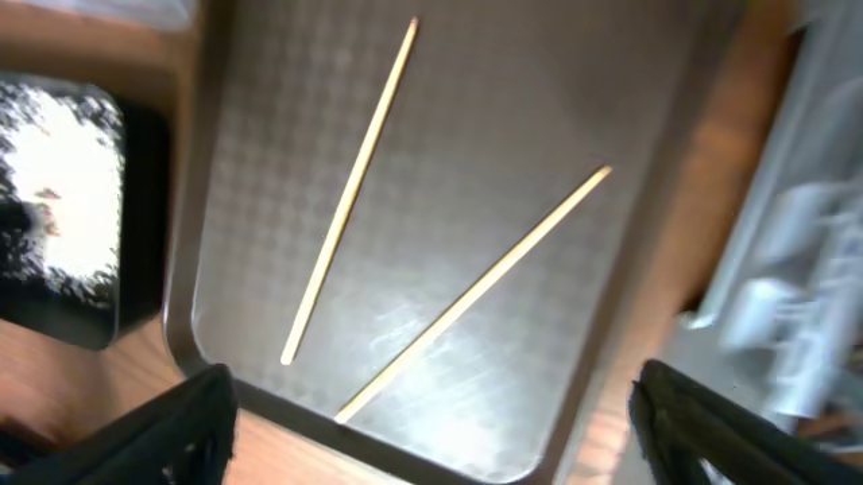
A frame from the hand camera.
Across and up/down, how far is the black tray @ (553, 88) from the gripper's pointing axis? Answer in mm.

right: 67 / up: 48

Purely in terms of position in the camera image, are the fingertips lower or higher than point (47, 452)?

higher

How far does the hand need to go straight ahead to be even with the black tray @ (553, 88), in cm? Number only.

17.8

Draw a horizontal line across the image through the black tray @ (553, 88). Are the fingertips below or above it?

below

